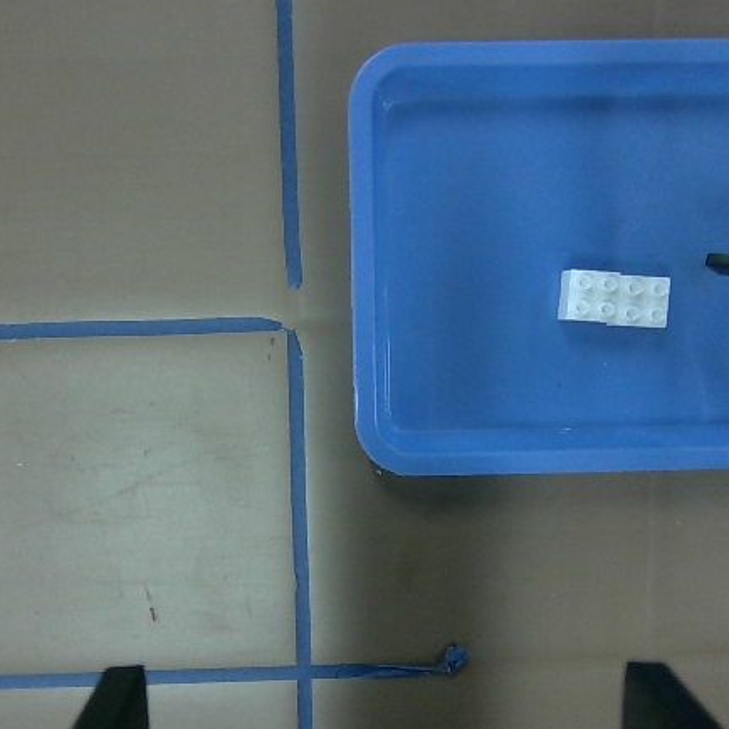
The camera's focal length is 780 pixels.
Estimate depth: the white block at x=610, y=298. (Unit: millimeters)
495 millimeters
If I wanted my jaws lined up with the white block at x=610, y=298, how far would I slide sideways in millimeters?
right by 164 millimeters
In this camera frame, is the white block at x=610, y=298 above or below where the gripper is pointing, i.e. should it move up or down?
up
